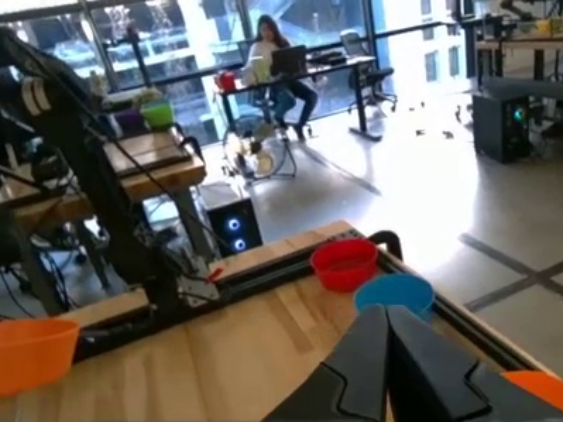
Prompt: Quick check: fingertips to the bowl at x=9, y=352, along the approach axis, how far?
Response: The approach-axis offset between the TCP and the bowl at x=9, y=352 is 23 cm.

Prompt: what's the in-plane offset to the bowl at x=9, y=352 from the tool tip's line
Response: The in-plane displacement between the gripper axis and the bowl at x=9, y=352 amounts to 30 cm to the left and 16 cm down.

